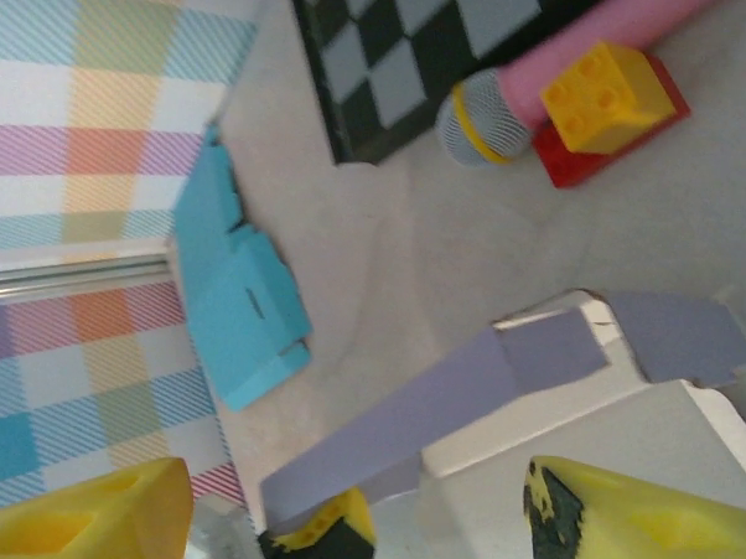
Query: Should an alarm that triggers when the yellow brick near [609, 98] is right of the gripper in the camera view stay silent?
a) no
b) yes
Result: a) no
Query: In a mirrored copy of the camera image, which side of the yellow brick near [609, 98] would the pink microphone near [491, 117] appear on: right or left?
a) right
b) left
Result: a) right
